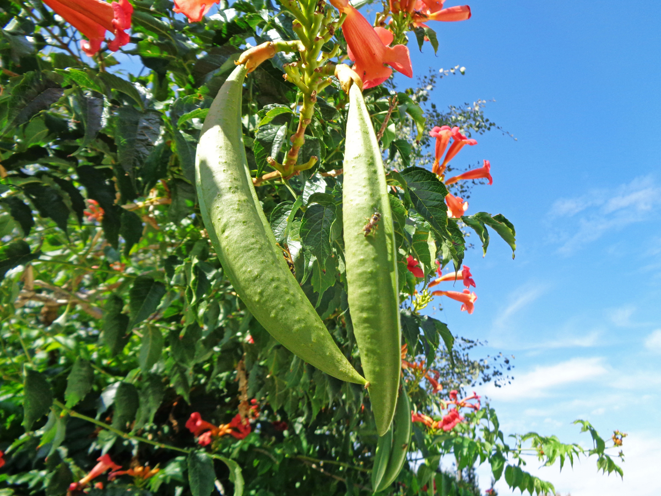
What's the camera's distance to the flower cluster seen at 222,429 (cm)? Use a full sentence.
Looking through the camera, the flower cluster seen at 222,429 is about 80.3 cm away.

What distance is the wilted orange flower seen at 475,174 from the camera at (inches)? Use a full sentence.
Relative to the camera, the wilted orange flower seen at 475,174 sits at a depth of 24.7 in.

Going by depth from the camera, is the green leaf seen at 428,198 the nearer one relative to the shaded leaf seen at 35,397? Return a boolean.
True

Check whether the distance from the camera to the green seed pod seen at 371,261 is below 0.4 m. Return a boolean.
True

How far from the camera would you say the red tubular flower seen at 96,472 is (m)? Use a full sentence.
The red tubular flower seen at 96,472 has a depth from the camera of 0.722 m.

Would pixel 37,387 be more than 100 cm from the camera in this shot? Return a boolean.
False

